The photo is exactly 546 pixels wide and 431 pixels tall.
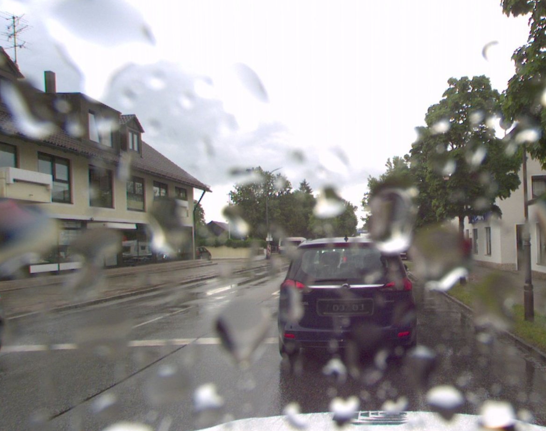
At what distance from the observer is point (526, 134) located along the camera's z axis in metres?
5.46

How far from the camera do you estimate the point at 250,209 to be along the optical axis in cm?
5527

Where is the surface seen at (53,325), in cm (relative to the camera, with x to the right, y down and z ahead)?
(-381, 198, 903)

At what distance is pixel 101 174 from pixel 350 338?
2598cm

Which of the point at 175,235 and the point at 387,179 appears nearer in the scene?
the point at 175,235

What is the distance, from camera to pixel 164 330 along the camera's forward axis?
29.3ft

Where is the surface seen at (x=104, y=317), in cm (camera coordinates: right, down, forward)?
(-375, 236, 1140)

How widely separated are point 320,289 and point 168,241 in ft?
99.1

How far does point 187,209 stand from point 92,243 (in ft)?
29.7

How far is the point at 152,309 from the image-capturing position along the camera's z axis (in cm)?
1249

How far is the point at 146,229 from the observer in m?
32.3

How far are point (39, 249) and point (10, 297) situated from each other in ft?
63.6

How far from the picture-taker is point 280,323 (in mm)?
5433

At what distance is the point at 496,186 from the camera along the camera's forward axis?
41.5ft

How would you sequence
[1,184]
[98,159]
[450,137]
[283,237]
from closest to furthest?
[450,137]
[1,184]
[98,159]
[283,237]

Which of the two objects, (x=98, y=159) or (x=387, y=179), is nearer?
(x=98, y=159)

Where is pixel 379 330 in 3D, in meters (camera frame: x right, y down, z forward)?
(1.27, 1.34, 5.13)

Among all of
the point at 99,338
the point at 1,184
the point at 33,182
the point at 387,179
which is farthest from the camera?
the point at 387,179

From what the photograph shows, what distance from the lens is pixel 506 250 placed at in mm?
20900

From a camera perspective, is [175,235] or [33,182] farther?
[175,235]

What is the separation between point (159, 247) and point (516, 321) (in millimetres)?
34487

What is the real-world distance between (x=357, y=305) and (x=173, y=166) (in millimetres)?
34858

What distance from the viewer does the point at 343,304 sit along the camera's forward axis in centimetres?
532
